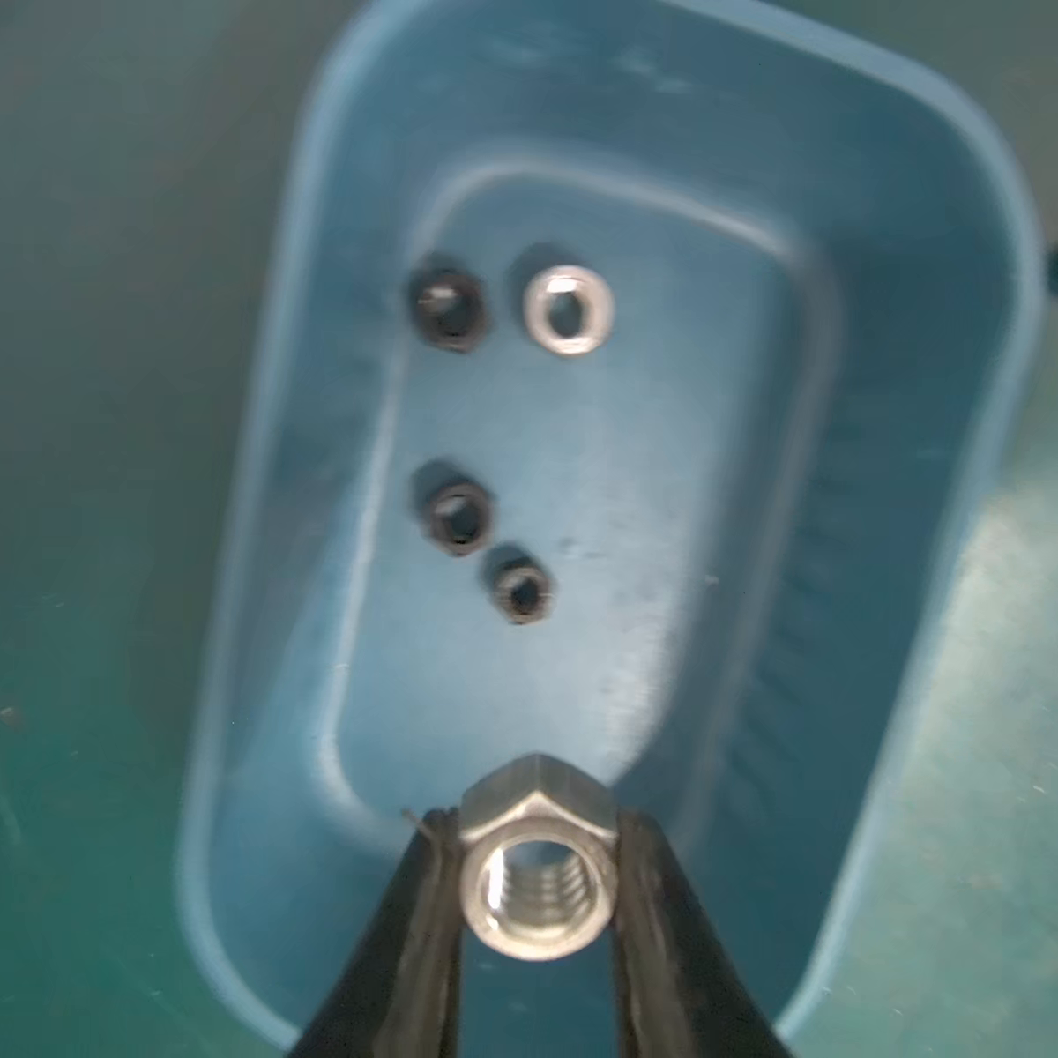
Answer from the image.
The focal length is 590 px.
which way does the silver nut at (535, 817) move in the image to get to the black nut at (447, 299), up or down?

up

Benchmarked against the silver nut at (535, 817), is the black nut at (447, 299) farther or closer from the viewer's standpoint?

farther

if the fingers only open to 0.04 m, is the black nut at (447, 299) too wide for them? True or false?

false

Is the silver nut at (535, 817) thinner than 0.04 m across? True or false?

true

